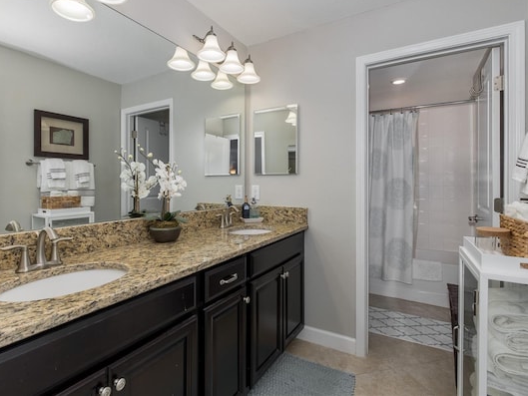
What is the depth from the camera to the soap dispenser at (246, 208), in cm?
238.5
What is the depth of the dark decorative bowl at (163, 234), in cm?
152.4
